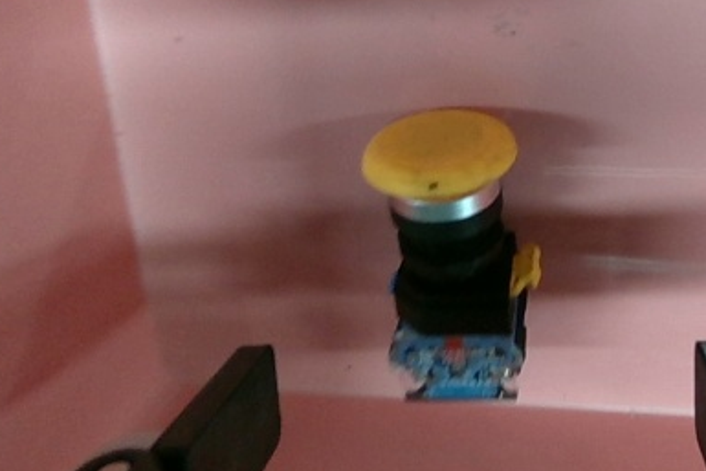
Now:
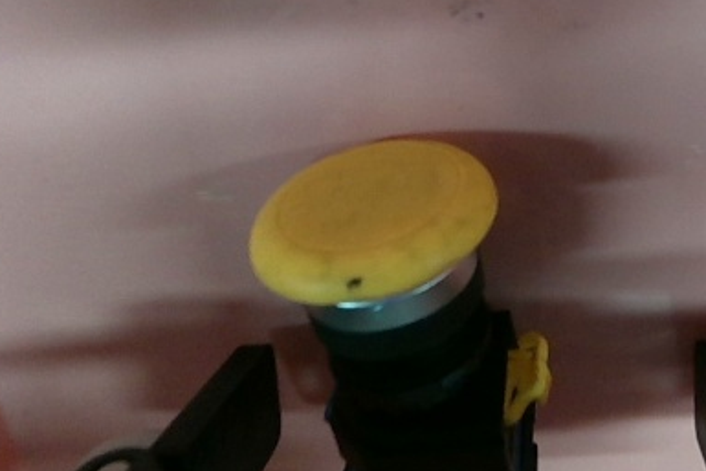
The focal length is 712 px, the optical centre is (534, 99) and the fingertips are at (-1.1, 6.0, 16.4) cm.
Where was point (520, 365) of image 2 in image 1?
[521, 263]
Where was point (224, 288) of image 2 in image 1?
[319, 205]
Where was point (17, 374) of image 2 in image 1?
[162, 260]
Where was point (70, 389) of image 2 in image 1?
[198, 274]
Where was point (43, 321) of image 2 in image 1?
[186, 221]
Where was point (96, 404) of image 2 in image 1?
[215, 284]
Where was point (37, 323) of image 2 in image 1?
[182, 222]
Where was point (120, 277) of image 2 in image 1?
[245, 194]
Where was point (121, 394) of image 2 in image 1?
[234, 279]
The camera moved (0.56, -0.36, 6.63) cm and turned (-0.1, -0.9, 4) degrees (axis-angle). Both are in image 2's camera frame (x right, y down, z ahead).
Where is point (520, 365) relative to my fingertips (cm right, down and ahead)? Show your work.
Same point in image 1: (521, 263)
Lens distortion: small
Corrected for the turn = (521, 263) rotated by (0.1, 0.9, -4) degrees = (544, 262)
Disparity in y = 262 - 365 = -103 px
Pixels from centre = 262 - 99 = 163 px
Depth = (focal length * move down - pixels from centre * move ahead) / disparity = (712 * (-0.36) - 163 * 6.63) / (-103) = (-256.32 - 1080.69) / (-103) = -1337.01 / (-103) = 13.0 cm
Right of the camera = (x - centre x) * depth / focal length = (520 - 534) * 13.0 / 712 = -0.3 cm
Down from the camera = (y - centre y) * depth / focal length = (365 - 99) * 13.0 / 712 = 4.9 cm
From the fingertips = (right, down, depth) - fingertips = (-0.3, 4.9, 13.0) - (-1.1, 6.0, 16.4) = (0.8, -1.1, -3.4) cm
Between the fingers? maybe
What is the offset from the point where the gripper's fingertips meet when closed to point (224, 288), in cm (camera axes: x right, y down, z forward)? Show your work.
Same point in image 1: (319, 205)
Lens distortion: small
Corrected for the turn = (319, 205) rotated by (0.1, 0.9, -4) degrees = (339, 218)
Disparity in x = 339 - 224 = 115 px
Pixels from centre = 339 - 534 = -195 px
Depth = (focal length * move right - pixels from centre * move ahead) / disparity = (712 * 0.56 - (-195) * 6.63) / 115 = (398.72 - (-1292.85)) / 115 = 1691.57 / 115 = 14.7 cm
Right of the camera = (x - centre x) * depth / focal length = (224 - 534) * 14.7 / 712 = -6.4 cm
Down from the camera = (y - centre y) * depth / focal length = (288 - 99) * 14.7 / 712 = 3.9 cm
From the fingertips = (right, down, depth) - fingertips = (-6.4, 3.9, 14.7) - (-1.1, 6.0, 16.4) = (-5.3, -2.1, -1.7) cm
Between the fingers? no
